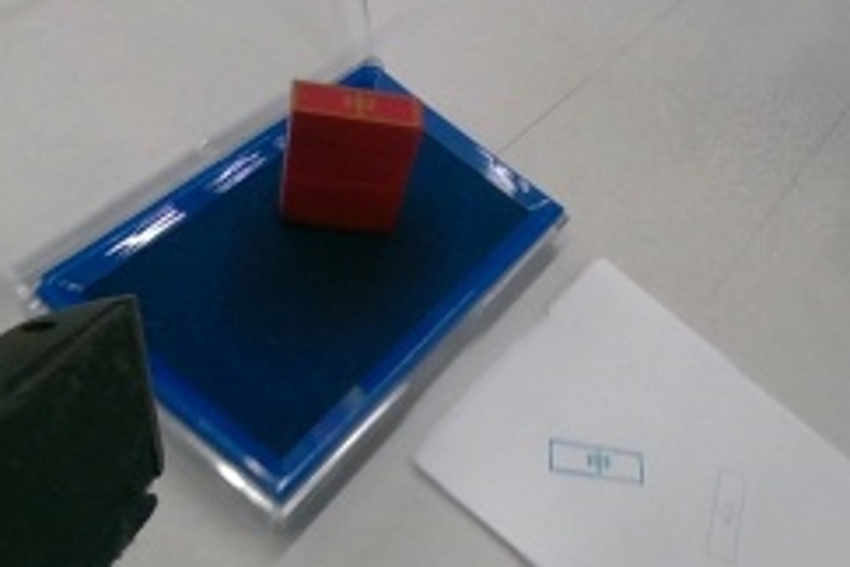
Is the breadth of the red block near (351, 124) smaller than 1.5 cm? no
How far away does the red block near (351, 124) sit from the point where this was shot? Give it in centimeters. about 18.5 cm
